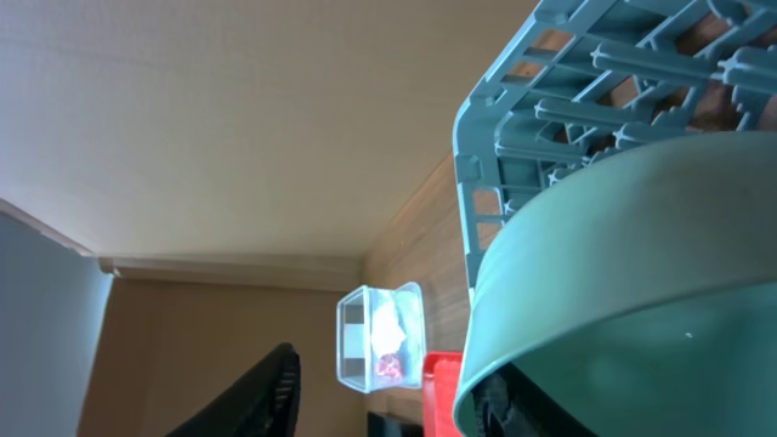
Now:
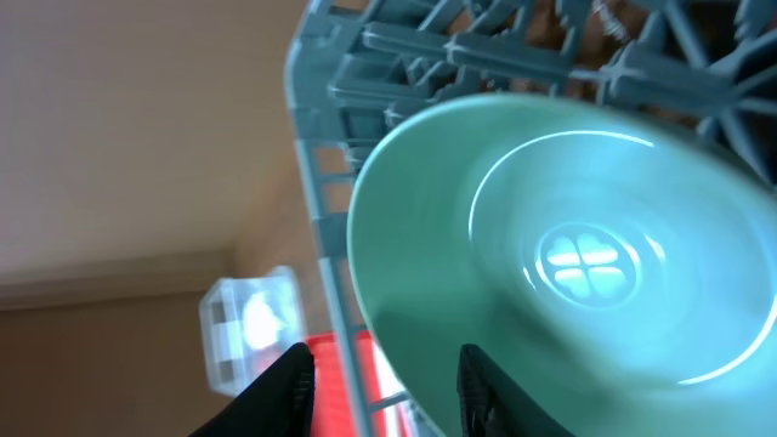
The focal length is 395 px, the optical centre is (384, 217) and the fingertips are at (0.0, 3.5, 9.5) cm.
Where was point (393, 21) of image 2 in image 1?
[557, 84]
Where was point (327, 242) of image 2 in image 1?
[473, 274]
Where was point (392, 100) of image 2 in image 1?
[552, 157]
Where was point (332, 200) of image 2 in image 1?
[481, 238]
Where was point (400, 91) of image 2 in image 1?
[559, 149]
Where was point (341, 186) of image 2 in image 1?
[492, 226]
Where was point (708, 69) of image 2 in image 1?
out of view
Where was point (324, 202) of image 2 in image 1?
[476, 238]
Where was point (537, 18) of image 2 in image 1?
[707, 98]
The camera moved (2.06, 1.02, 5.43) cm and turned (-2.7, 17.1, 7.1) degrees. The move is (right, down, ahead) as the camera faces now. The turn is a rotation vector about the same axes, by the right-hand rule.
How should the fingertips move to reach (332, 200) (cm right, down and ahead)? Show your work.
In image 1: (481, 238)
Lens distortion: small
Corrected for the turn = (481, 238) rotated by (2.7, -17.1, -7.1) degrees = (362, 214)
Parallax in x = 362 - 332 = 30 px
Pixels from centre = 362 - 384 = -22 px
Depth = (focal length * move right - pixels from centre * move ahead) / parallax = (395 * 2.06 - (-22) * 5.43) / 30 = (813.7 - (-119.46)) / 30 = 933.16 / 30 = 31.1 cm
Right of the camera = (x - centre x) * depth / focal length = (332 - 384) * 31.1 / 395 = -4.1 cm
Down from the camera = (y - centre y) * depth / focal length = (200 - 217) * 31.1 / 395 = -1.3 cm
From the fingertips = (right, down, depth) - fingertips = (-4.1, -1.3, 31.1) - (0.0, 3.5, 9.5) = (-4.1, -4.8, 21.6) cm
Would the fingertips close on that exact spot? no
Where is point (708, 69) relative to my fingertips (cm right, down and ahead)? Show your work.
In image 1: out of view, so can't triangulate
Depth by eye ≈ 14.6 cm
Right of the camera = (x - centre x) * depth / focal length = (708 - 384) * 14.6 / 395 = 12.0 cm
Down from the camera = (y - centre y) * depth / focal length = (69 - 217) * 14.6 / 395 = -5.5 cm
From the fingertips = (right, down, depth) - fingertips = (12.0, -5.5, 14.6) - (0.0, 3.5, 9.5) = (12.0, -9.0, 5.1) cm
Would the fingertips close on that exact spot? no
